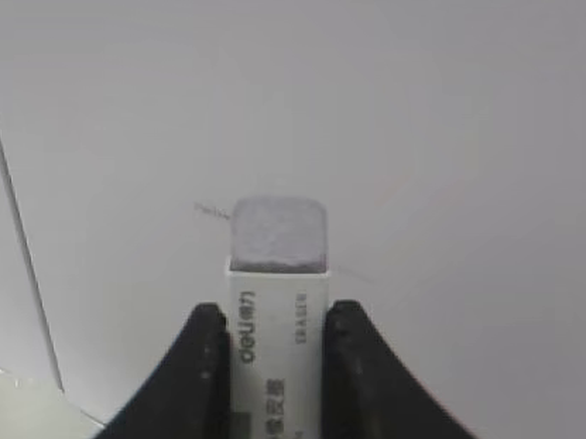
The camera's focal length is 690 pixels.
Estimate the distance from the camera to the eraser near (277, 384). Use a full sentence. The distance from the camera to the eraser near (277, 384) is 4.4 inches.
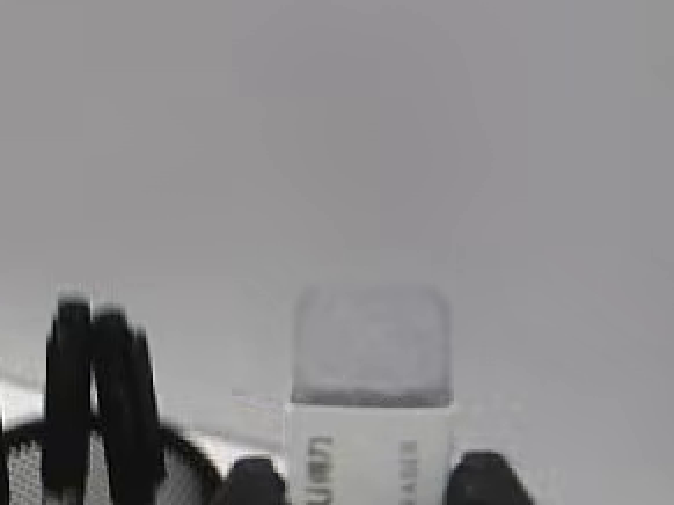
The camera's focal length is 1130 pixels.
Estimate the distance from the camera to the spot at pixel (635, 184). Use a full sentence. The distance from the camera to the spot at pixel (635, 184) is 12.5 inches.
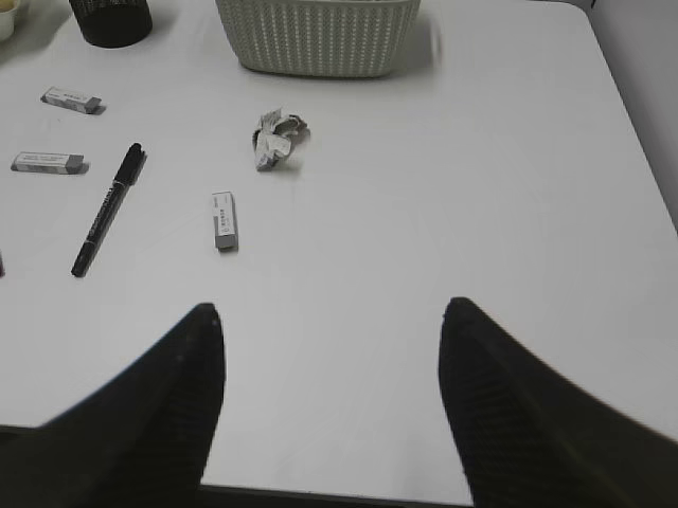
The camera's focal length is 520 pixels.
Estimate the distance from the camera to the paper near (278, 135). Use a full sentence. The distance from the camera to the paper near (278, 135) is 18.0 inches.
